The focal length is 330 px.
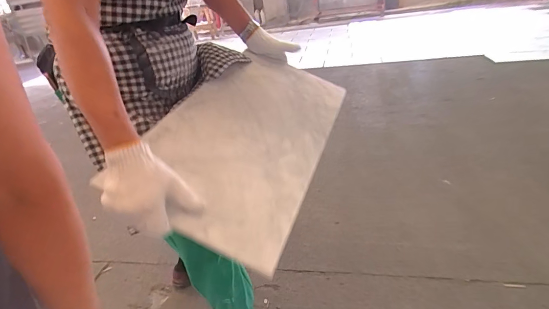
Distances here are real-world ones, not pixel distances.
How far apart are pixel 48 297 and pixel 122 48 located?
0.49m

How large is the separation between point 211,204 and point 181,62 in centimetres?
37.0

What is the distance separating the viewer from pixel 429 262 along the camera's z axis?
1.17m

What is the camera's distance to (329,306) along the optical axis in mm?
1078

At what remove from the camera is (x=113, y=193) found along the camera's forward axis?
47.0 cm

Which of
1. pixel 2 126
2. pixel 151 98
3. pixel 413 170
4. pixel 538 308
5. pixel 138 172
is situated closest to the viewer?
pixel 2 126

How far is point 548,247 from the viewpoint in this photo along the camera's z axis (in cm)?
118.3

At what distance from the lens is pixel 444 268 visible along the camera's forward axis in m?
1.14

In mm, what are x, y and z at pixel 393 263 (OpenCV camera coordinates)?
(422, 385, 1184)

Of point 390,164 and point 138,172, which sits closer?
point 138,172

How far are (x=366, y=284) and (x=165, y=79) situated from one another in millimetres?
905

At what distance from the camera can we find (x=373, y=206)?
150.3 cm

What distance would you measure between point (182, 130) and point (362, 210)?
1.05 meters

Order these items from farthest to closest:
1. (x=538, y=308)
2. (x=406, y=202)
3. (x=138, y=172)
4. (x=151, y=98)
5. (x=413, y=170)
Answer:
(x=413, y=170), (x=406, y=202), (x=538, y=308), (x=151, y=98), (x=138, y=172)

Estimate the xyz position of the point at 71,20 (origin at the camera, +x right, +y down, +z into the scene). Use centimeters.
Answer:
(-27.6, -18.3, 45.6)

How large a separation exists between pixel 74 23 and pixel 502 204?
1625 millimetres

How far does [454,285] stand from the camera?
1094 millimetres

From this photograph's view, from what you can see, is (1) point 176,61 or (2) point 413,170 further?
(2) point 413,170

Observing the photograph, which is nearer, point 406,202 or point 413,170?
point 406,202

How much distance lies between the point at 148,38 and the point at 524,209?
5.040 feet

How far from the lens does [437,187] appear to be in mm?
1559

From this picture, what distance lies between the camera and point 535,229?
1.27m

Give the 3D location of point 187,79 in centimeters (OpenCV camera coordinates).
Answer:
(-20.4, -17.5, 78.2)
